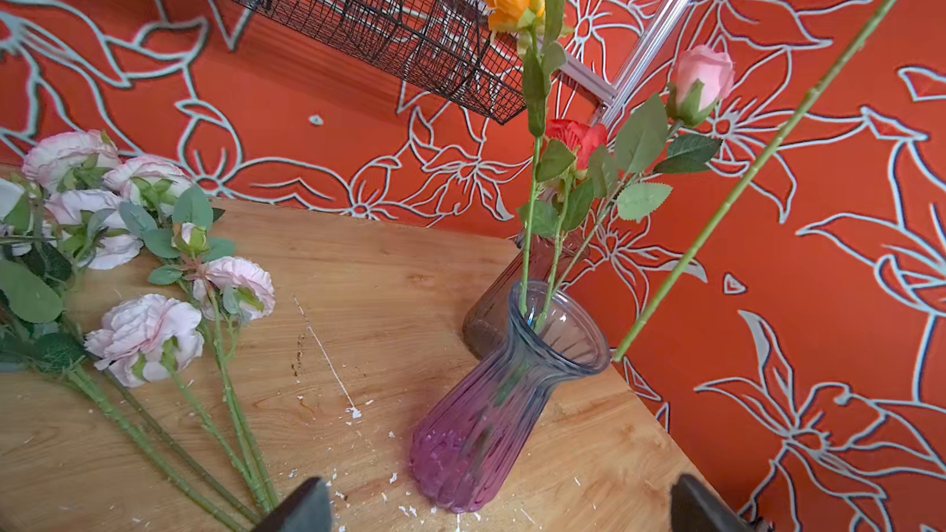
the pink bloom at 142,323 ahead of fingertips along the gripper's axis (m)	0.200
fingertips to the vase at 471,435 along approach axis (m)	0.189
TCP lateral offset to the vase at 471,435 (m; use signs: + is right)	-0.021
the pink bloom at 142,323 left/right of gripper	left
